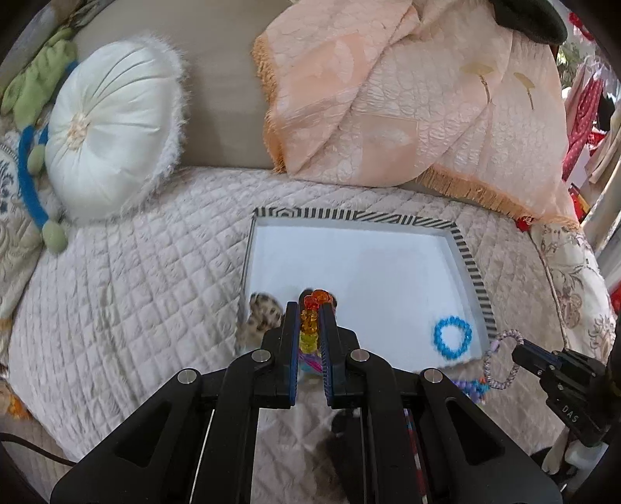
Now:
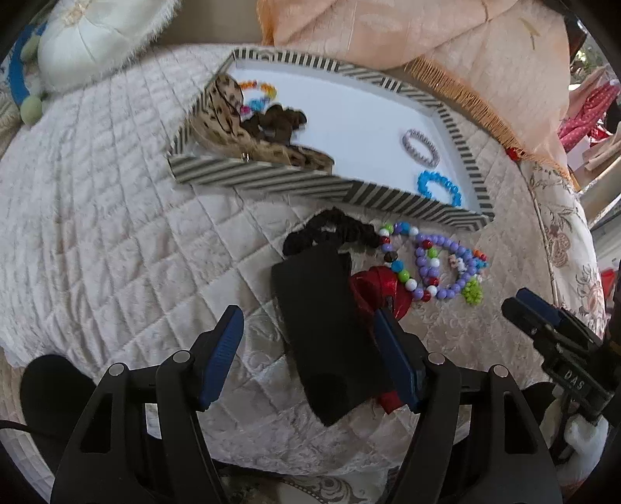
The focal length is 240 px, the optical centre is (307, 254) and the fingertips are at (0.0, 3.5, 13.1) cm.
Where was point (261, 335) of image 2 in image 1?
[322, 478]
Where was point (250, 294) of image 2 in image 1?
[313, 458]
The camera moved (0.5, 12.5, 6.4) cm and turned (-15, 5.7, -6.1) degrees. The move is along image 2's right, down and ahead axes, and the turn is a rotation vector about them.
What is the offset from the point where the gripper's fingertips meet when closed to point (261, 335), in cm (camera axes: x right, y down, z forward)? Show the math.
In image 1: (322, 478)
Lens distortion: too large to triangulate
Depth ~ 15.1 cm
Right of the camera ~ -3.0 cm
Down from the camera ~ 5.4 cm
Offset = (right, down, depth) - fingertips = (-3.0, 5.4, 15.1) - (0.0, 3.5, 13.1) = (-3.0, 1.9, 2.0) cm
Between the fingers? no
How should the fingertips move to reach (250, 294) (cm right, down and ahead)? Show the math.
In image 1: (313, 458)
Lens distortion: too large to triangulate
Depth ~ 16.0 cm
Right of the camera ~ -3.9 cm
Down from the camera ~ 2.8 cm
Offset = (right, down, depth) - fingertips = (-3.9, 2.8, 16.0) - (0.0, 3.5, 13.1) = (-3.9, -0.7, 2.9) cm
Between the fingers? no
